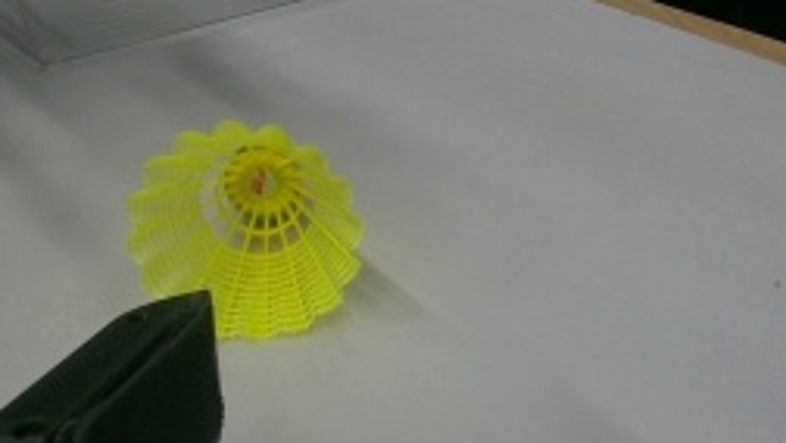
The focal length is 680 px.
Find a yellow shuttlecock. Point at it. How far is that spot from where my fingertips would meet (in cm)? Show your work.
Where the fingertips would meet: at (489, 329), depth ≈ 11.2 cm
Yellow shuttlecock: at (244, 223), depth ≈ 20.0 cm
Ahead = object depth - fingertip depth = 20.0 - 11.2 = 8.8 cm
Right of the fingertips ≈ -6.5 cm
Down from the fingertips ≈ -2.6 cm
Total distance = sqrt(ahead^2 + right^2 + down^2) = sqrt(8.8^2 + (-6.5)^2 + (-2.6)^2) = 11.2 cm
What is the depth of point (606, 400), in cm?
19.3
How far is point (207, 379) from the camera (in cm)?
8.7
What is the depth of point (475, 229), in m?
0.252
